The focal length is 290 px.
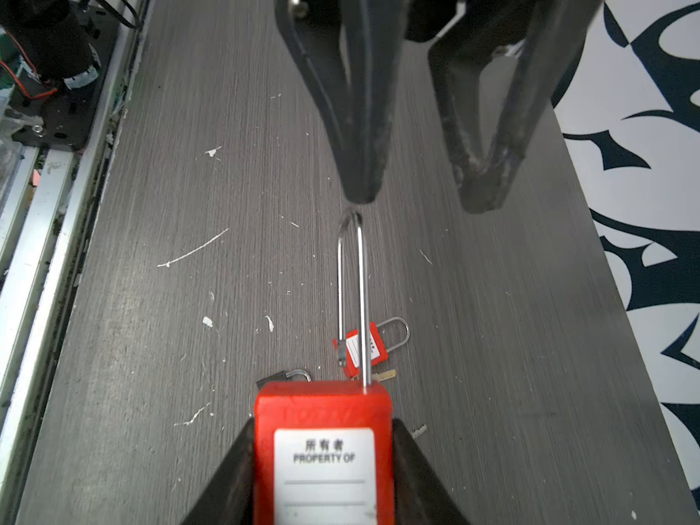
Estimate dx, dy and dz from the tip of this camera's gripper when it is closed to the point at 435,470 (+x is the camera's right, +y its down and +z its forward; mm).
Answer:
(95, 148, 214)

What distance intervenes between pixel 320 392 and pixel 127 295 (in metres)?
0.271

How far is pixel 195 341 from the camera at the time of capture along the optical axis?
0.270 m

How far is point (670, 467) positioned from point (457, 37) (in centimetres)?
56.9

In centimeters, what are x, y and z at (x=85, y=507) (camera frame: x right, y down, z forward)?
(-20.3, 17.7, 20.7)

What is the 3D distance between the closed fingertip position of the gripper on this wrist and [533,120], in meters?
0.114

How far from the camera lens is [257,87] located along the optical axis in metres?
0.399

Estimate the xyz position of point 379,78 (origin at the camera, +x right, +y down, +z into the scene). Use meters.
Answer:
(0.007, -0.043, 0.076)

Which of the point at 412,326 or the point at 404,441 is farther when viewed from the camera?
the point at 412,326

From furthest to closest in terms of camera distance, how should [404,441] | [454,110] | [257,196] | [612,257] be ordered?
[612,257], [257,196], [454,110], [404,441]

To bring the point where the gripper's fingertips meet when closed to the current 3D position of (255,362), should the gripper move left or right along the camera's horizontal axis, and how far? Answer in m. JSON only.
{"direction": "left", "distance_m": 0.085}

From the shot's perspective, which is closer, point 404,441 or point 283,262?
point 404,441

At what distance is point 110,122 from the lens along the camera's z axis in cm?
32.1

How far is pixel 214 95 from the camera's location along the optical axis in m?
0.371

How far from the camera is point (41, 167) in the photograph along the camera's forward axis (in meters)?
0.276

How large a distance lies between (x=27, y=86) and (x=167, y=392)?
335mm

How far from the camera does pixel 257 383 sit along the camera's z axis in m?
0.272

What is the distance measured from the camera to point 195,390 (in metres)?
0.257

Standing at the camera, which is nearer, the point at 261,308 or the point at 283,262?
the point at 261,308

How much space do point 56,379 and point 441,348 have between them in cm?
37.5

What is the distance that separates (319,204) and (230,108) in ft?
0.549

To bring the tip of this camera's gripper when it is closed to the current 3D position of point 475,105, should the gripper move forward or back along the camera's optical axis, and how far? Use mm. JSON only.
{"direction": "forward", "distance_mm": 35}

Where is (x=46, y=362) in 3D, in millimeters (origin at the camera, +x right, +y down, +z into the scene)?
(-259, 80, 228)

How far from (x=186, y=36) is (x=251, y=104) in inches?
5.15

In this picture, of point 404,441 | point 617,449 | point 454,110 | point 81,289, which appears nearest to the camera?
point 404,441

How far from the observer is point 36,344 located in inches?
8.93

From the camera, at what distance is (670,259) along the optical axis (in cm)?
46.6
